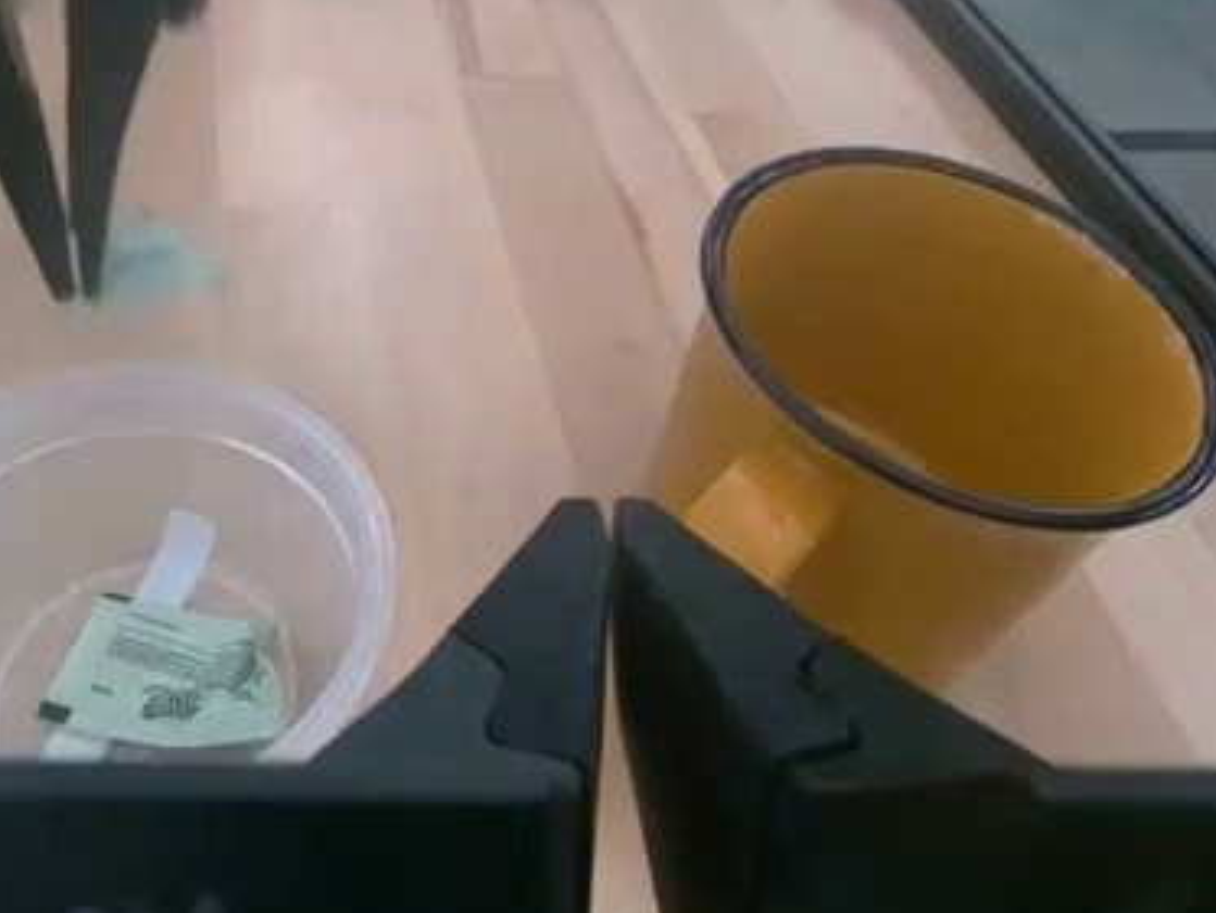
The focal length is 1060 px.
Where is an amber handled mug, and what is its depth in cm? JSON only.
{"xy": [947, 412], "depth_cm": 28.8}
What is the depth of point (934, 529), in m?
0.196
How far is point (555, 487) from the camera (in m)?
0.296
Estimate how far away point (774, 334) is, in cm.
27.9
